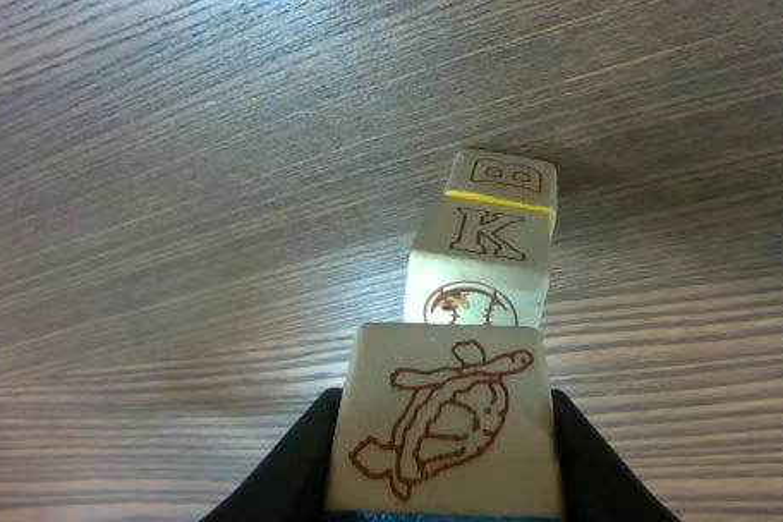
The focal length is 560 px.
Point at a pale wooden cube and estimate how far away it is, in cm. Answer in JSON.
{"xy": [445, 450], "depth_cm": 7.3}
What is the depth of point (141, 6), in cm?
16.7
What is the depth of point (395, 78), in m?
0.163
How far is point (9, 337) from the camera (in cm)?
25.2
